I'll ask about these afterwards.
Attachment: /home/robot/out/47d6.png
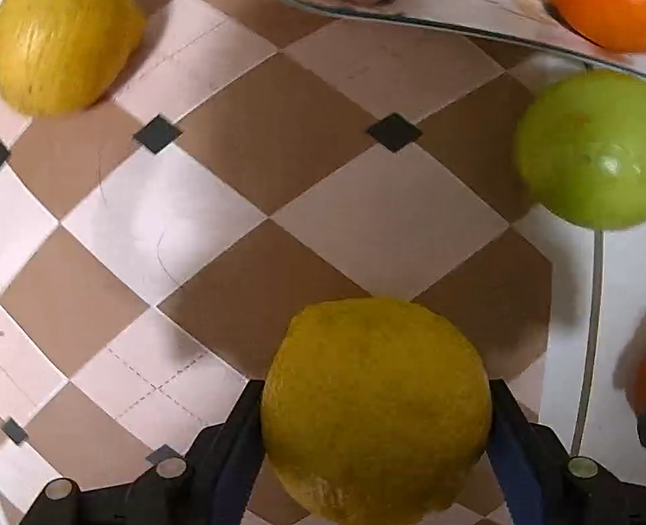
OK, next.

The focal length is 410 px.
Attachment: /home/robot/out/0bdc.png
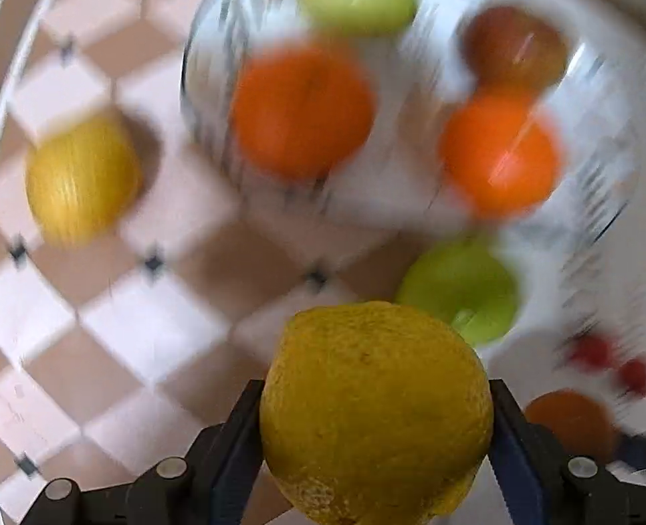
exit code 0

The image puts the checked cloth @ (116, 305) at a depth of 7.3 in.
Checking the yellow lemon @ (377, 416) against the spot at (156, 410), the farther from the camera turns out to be the spot at (156, 410).
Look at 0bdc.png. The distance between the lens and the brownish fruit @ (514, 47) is 6.7 in.
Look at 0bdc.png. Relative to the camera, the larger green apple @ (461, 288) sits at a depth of 6.6 in.
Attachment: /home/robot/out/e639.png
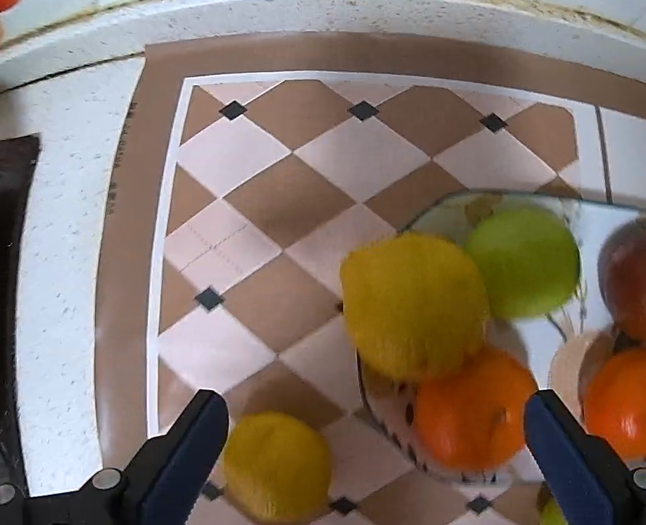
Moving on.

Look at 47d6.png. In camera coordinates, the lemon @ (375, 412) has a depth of 3.1 in.
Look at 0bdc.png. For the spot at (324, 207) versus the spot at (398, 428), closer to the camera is the spot at (398, 428).
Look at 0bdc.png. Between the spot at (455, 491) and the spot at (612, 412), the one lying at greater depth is the spot at (612, 412).
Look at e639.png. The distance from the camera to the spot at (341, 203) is 9.2 in.
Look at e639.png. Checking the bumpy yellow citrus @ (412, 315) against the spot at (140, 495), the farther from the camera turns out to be the bumpy yellow citrus @ (412, 315).
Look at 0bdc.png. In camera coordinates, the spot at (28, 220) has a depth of 7.0 in.
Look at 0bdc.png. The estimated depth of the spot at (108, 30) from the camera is 7.5 in.
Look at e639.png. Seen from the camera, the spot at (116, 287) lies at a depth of 9.5 in.
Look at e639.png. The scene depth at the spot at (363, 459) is 8.5 in.
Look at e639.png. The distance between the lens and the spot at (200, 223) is 9.5 in.
